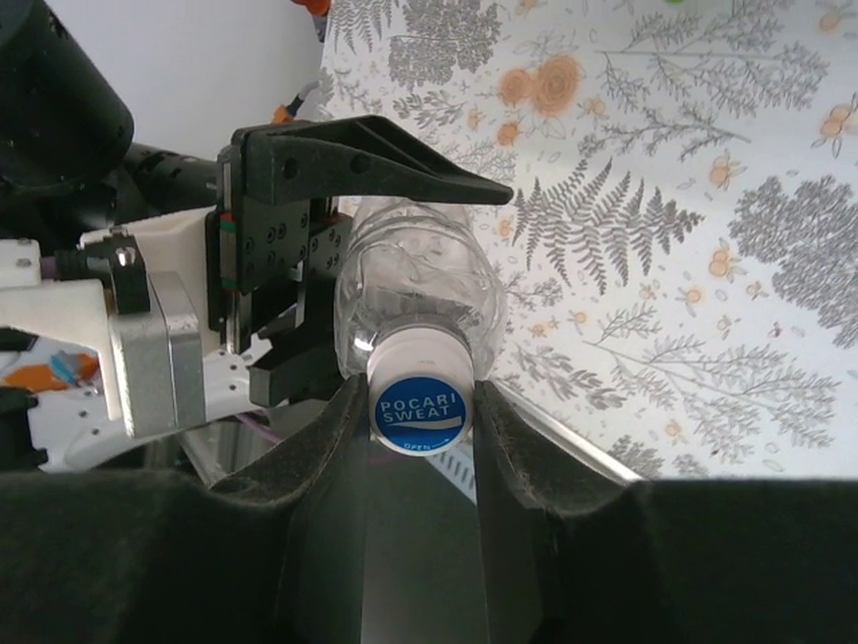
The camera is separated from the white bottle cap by 14.0 centimeters.
